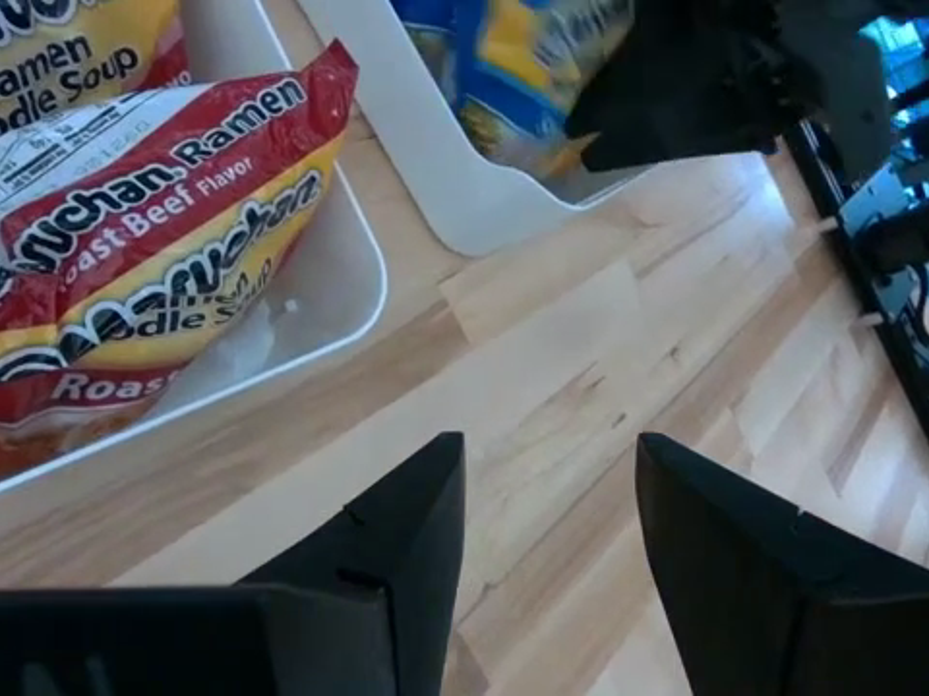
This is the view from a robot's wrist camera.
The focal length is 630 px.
How much further along its pointing direction must the tool tip go to reach the level of the orange Maruchan packet at column 86, row 250? Answer: ~3.7 cm
Would you say the end effector should go up or down, in its camera view, to point directly at the orange Maruchan packet at column 86, row 250? Answer: up
what's the side-to-side gap from the fingers to the orange Maruchan packet at column 86, row 250 Answer: left 9.8 cm
